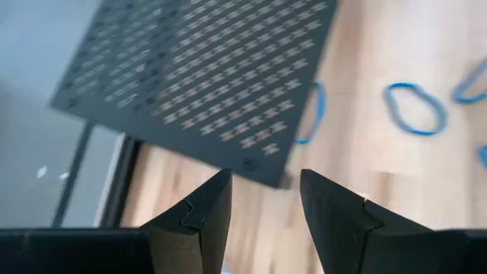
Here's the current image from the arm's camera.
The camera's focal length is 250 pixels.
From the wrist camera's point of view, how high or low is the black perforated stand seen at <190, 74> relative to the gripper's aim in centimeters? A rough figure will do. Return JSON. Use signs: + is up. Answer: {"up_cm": 4}
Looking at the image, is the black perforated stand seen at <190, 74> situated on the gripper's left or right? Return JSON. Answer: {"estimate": "left"}
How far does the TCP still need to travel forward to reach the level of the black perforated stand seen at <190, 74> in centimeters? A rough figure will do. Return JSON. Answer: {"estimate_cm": 10}
